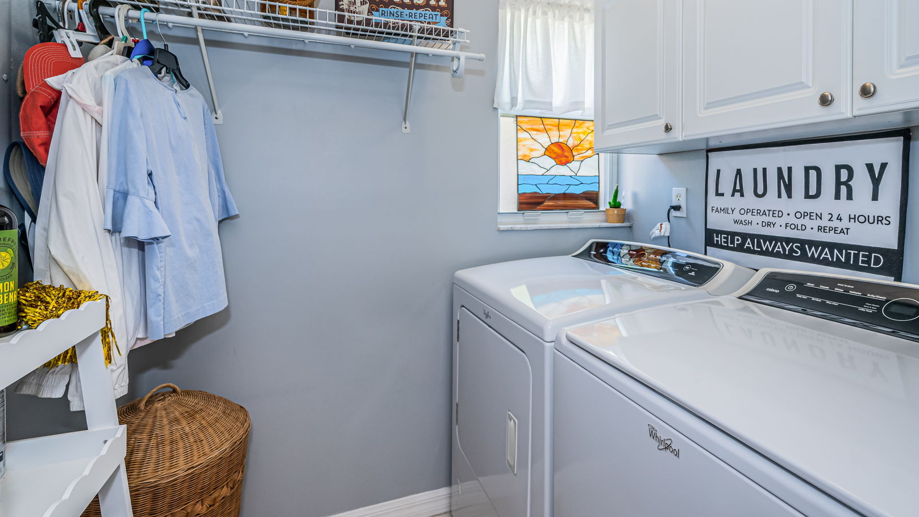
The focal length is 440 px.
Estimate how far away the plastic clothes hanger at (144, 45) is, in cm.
129.9
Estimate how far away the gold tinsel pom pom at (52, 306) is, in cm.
87.0
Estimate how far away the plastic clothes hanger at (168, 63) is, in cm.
138.3
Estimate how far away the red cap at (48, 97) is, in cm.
107.9
